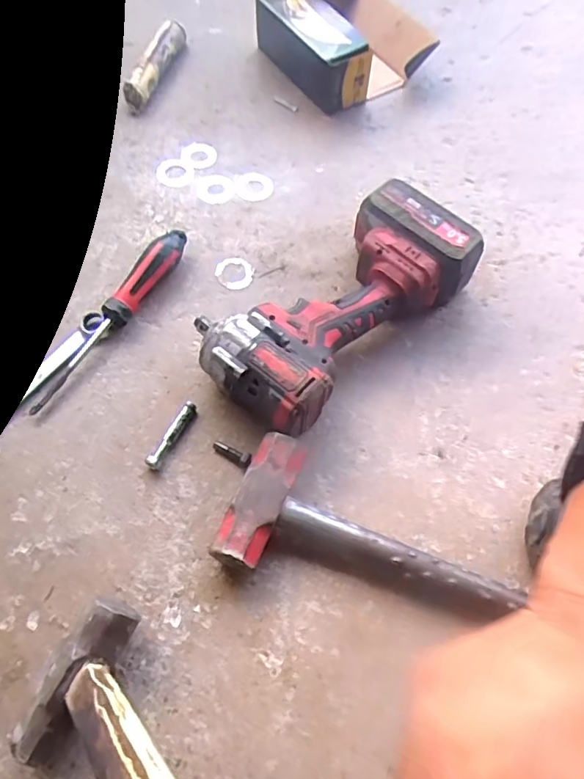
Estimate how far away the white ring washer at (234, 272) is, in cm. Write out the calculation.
Opposite edges: (214, 274), (254, 274)
True size ≈ 4.2 cm
Size in the image = 254 − 214 = 40 px
Focal length ≈ 540 px
Depth = focal length × true size / size in the image = 540 × 4.2 / 40 = 56.7 cm
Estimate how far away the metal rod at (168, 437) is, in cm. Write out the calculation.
Opposite edges: (194, 404), (149, 469)
True size ≈ 7.0 cm
Size in the image = √((194 − 149)² + (469 − 404)²) = 79 px
Depth = focal length × true size / size in the image = 540 × 7.0 / 79 = 47.8 cm
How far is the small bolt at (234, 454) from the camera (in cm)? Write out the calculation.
Opposite edges: (212, 447), (250, 462)
True size ≈ 3.6 cm
Size in the image = √((250 − 212)² + (462 − 447)²) = 41 px
Depth = focal length × true size / size in the image = 540 × 3.6 / 41 = 47.4 cm
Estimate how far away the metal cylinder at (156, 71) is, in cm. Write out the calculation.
Opposite edges: (180, 24), (127, 105)
True size ≈ 12.4 cm
Size in the image = √((180 − 127)² + (105 − 24)²) = 97 px
Depth = focal length × true size / size in the image = 540 × 12.4 / 97 = 69.0 cm
